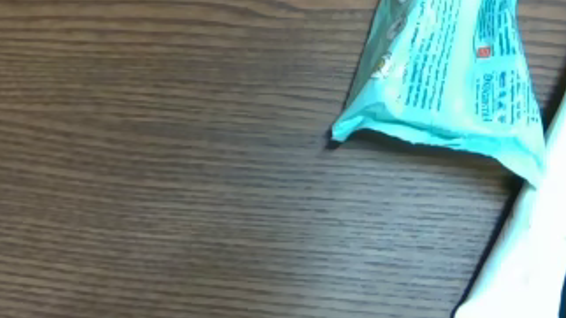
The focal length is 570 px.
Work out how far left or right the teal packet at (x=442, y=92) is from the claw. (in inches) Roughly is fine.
3 to the right
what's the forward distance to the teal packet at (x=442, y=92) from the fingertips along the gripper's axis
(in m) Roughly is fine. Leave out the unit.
0.13
